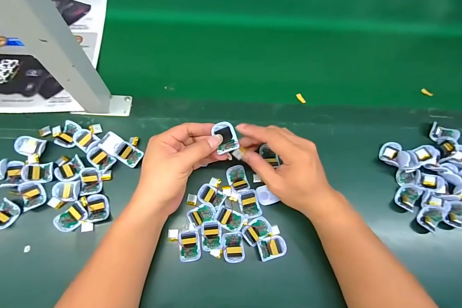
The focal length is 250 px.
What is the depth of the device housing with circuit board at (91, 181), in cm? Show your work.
Opposite edges: (90, 167), (90, 194)
True span ~ 4.3 cm
Span in pixels = 194 - 167 = 27 px
Depth = focal length * true span / span in pixels = 250 * 4.3 / 27 = 39.8 cm
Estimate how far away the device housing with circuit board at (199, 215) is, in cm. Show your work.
Opposite edges: (188, 219), (215, 208)
True span ~ 4.3 cm
Span in pixels = sqrt((215 - 188)**2 + (219 - 208)**2) = 29 px
Depth = focal length * true span / span in pixels = 250 * 4.3 / 29 = 37.1 cm
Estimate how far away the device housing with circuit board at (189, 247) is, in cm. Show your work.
Opposite edges: (189, 230), (189, 261)
True span ~ 4.7 cm
Span in pixels = 261 - 230 = 31 px
Depth = focal length * true span / span in pixels = 250 * 4.7 / 31 = 37.9 cm
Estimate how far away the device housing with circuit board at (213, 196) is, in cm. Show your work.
Opposite edges: (199, 189), (223, 202)
True span ~ 4.3 cm
Span in pixels = sqrt((223 - 199)**2 + (202 - 189)**2) = 27 px
Depth = focal length * true span / span in pixels = 250 * 4.3 / 27 = 39.8 cm
